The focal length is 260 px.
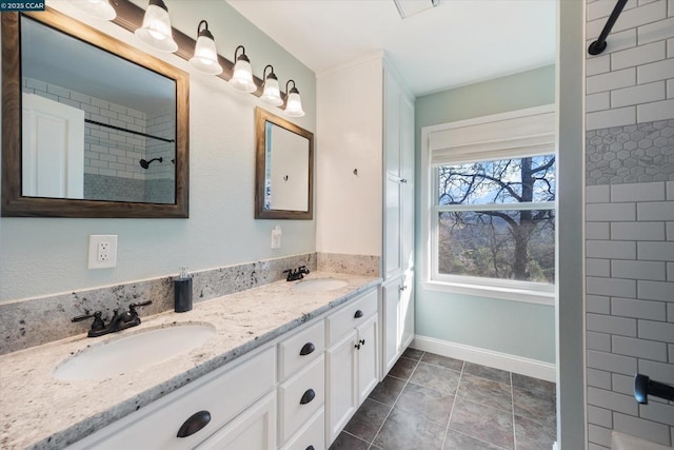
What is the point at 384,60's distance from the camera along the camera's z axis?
6.31ft

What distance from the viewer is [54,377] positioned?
677 mm

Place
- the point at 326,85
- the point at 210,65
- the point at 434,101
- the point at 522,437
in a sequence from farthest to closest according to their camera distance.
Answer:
the point at 434,101, the point at 326,85, the point at 522,437, the point at 210,65

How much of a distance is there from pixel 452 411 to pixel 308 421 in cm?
107

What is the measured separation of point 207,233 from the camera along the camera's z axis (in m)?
1.33

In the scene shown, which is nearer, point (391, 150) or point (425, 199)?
point (391, 150)

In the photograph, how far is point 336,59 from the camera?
6.47ft

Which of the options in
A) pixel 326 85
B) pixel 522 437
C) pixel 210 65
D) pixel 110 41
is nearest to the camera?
pixel 110 41

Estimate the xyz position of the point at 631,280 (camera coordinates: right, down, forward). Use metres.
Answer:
(1.04, 0.20, 0.94)

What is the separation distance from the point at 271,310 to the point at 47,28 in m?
1.25

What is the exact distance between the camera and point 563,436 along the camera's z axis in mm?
1048

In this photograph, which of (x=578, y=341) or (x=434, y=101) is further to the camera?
(x=434, y=101)

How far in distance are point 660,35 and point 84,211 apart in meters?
2.08

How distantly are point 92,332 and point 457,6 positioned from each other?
7.47 feet

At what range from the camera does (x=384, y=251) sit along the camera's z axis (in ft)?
6.32

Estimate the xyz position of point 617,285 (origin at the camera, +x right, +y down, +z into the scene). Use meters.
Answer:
(1.02, 0.22, 0.96)

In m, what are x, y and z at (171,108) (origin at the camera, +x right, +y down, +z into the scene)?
(-0.74, -0.52, 1.18)

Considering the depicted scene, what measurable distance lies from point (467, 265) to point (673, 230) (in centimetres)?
159

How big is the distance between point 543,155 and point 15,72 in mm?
2930

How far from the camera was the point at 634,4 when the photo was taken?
0.93m

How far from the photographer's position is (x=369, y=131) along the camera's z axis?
6.33ft

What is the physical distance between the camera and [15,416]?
526mm
